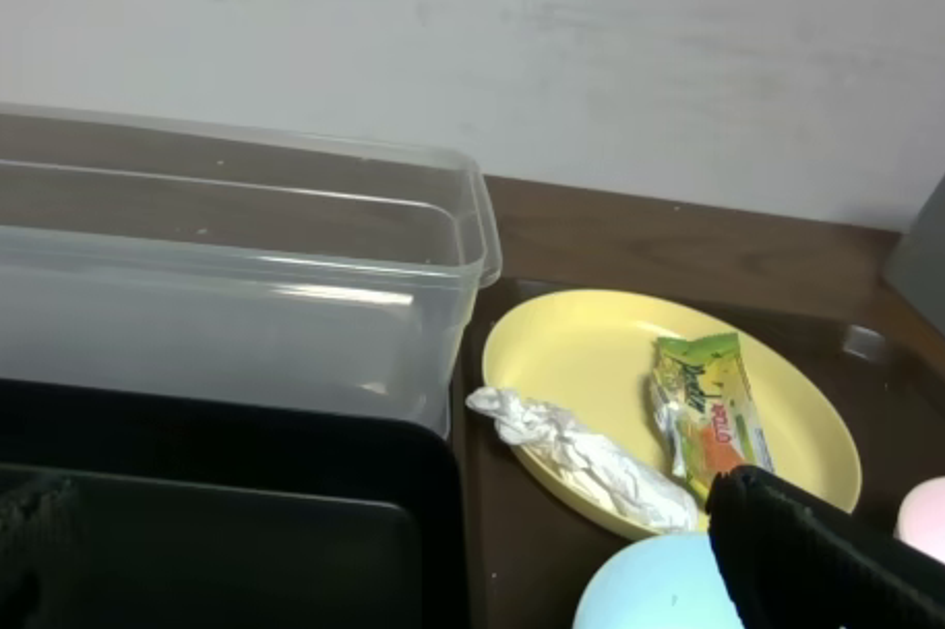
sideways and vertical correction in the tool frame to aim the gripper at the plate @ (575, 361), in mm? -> 103 right, 143 down
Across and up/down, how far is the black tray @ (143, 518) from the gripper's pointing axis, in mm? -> 101 left, 138 down
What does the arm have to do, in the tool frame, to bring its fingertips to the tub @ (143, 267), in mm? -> 95 left, 40 down, 158 forward
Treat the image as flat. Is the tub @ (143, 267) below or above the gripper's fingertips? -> above
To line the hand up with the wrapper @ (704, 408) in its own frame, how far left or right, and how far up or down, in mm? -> 164 right, 150 down
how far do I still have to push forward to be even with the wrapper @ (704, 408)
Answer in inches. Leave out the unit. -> 8.5
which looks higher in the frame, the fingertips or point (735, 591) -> the fingertips
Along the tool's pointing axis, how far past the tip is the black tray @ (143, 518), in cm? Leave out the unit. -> 12.8
